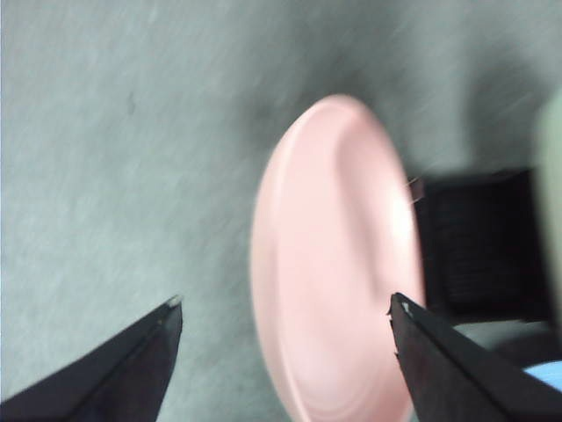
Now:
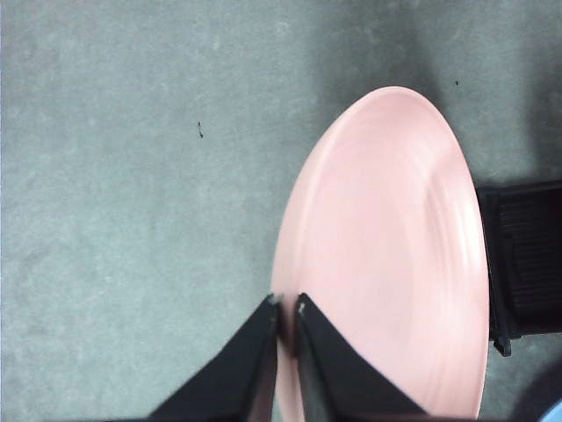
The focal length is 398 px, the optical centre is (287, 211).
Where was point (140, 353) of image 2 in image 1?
[55, 345]
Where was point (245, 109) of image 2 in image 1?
[183, 82]
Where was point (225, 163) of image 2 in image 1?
[159, 139]
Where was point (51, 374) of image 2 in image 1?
out of view
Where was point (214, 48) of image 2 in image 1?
[152, 13]
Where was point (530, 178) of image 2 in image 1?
[469, 169]
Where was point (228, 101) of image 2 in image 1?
[165, 72]
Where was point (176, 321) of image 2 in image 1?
[97, 310]
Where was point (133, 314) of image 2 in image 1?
[48, 302]
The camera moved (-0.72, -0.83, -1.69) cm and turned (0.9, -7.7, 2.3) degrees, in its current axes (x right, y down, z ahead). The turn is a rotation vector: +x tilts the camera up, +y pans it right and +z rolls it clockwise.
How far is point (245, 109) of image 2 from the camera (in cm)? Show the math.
Same point in image 1: (183, 82)
Lens distortion: small
Without the rotation = (183, 82) rotated by (-0.9, 7.7, -2.3) degrees = (234, 95)
Disparity in y = 95 - 109 = -14 px
Pixels from centre = 95 - 211 = -116 px
Depth = (focal length * move down - pixels from centre * move ahead) / disparity = (398 * (-0.83) - (-116) * (-1.69)) / (-14) = (-330.34 - 196.04) / (-14) = -526.38 / (-14) = 37.6 cm
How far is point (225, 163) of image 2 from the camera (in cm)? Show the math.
Same point in image 1: (159, 139)
Lens distortion: small
Without the rotation = (159, 139) rotated by (-0.9, 7.7, -2.3) degrees = (214, 152)
Disparity in x = 214 - 225 = -11 px
Pixels from centre = 214 - 287 = -73 px
Depth = (focal length * move right - pixels from centre * move ahead) / disparity = (398 * (-0.72) - (-73) * (-1.69)) / (-11) = (-286.56 - 123.37) / (-11) = -409.93 / (-11) = 37.3 cm
